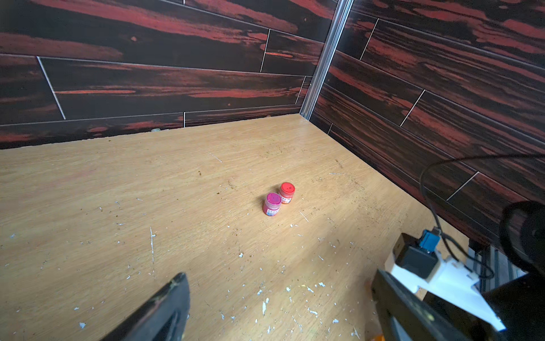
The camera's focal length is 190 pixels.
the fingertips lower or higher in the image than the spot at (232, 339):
higher
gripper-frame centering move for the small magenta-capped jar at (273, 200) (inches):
left by 0.4, down by 5.0
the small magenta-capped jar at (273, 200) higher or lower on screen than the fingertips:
higher
